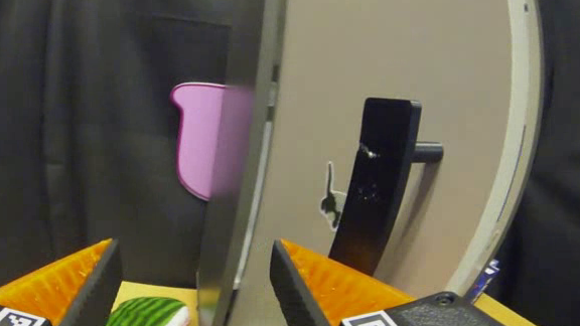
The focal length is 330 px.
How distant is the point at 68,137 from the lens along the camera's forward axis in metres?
0.548

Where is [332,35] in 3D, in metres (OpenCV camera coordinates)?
(0.037, -0.106, 0.225)

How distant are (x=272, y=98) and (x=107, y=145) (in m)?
0.477

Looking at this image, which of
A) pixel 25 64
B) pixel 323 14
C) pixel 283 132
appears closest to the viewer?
pixel 323 14

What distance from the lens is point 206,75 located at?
0.624 m

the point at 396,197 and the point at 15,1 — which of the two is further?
the point at 15,1

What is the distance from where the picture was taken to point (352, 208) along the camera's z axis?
14.9cm

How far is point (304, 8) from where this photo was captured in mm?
261

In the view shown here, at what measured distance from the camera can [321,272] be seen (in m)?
0.128

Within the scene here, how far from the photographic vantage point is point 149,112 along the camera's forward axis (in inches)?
24.39

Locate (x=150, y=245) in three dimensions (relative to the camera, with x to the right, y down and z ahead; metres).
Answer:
(-0.332, 0.249, 0.737)

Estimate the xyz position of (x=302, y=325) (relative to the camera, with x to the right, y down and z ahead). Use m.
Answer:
(0.009, 0.065, 0.101)

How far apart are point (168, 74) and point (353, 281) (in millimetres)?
611

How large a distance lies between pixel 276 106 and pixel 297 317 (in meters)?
0.248

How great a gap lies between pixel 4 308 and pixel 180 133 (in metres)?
0.625

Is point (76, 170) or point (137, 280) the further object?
point (137, 280)

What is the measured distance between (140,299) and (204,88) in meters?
0.516

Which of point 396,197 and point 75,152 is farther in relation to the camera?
point 75,152

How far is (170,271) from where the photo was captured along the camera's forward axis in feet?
2.583

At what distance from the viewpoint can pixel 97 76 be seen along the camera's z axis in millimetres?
551

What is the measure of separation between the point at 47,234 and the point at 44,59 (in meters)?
0.426

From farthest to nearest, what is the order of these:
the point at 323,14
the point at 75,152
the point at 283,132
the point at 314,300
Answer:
the point at 75,152, the point at 283,132, the point at 323,14, the point at 314,300

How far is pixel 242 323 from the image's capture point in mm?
353
